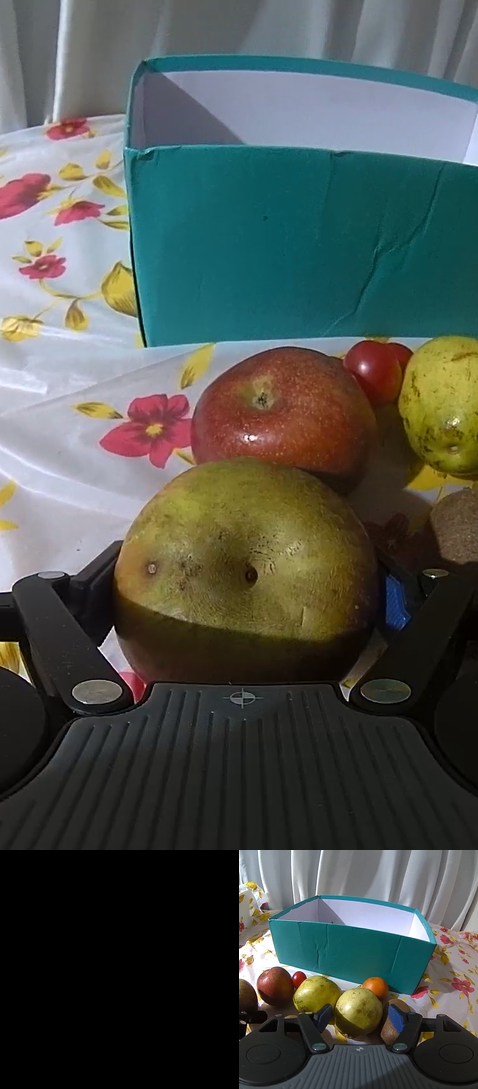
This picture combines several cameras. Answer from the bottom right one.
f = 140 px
depth at the spot at pixel (326, 872): 41.9 cm
viewer distance to the yellow-green pear near (359, 1011): 14.4 cm
lens-to-teal box near (354, 953) distance: 20.2 cm
real distance the brown kiwi near (389, 1031) to the small cherry tomato near (299, 978): 14.5 cm
